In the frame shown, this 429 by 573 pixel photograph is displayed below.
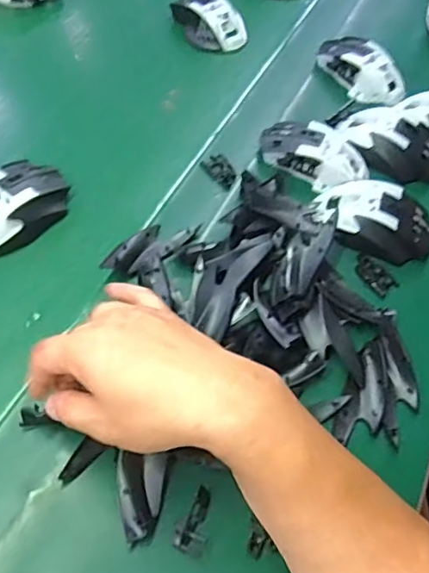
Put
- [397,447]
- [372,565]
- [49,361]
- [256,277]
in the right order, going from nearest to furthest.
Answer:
[372,565], [49,361], [397,447], [256,277]

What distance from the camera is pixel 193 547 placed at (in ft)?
1.271

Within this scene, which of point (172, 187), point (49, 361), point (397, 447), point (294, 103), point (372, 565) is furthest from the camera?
point (294, 103)

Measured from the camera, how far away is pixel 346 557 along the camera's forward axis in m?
0.320

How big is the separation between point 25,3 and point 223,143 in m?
0.343

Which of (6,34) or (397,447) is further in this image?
(6,34)

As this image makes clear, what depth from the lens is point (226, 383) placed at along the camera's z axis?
12.77 inches

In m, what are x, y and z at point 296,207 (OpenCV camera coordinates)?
(0.079, -0.076, 0.548)

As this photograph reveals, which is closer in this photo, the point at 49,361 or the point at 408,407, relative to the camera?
the point at 49,361

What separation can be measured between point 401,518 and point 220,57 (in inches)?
22.12

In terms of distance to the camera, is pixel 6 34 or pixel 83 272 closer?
pixel 83 272

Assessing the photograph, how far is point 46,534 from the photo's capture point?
39.0cm

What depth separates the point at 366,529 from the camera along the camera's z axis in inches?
12.79

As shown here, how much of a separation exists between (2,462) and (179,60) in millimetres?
505

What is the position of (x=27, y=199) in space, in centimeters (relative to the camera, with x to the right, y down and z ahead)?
(-17.3, -8.0, 51.7)

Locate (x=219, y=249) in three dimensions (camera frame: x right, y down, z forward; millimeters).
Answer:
(4, -34, 518)

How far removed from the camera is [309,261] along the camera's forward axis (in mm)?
510

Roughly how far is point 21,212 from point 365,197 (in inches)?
12.72

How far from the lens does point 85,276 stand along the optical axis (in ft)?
1.684

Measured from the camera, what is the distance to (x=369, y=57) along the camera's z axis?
657mm

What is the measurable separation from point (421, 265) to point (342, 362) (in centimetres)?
14.6

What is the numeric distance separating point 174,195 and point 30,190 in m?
0.138

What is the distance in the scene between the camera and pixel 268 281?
1.677 feet
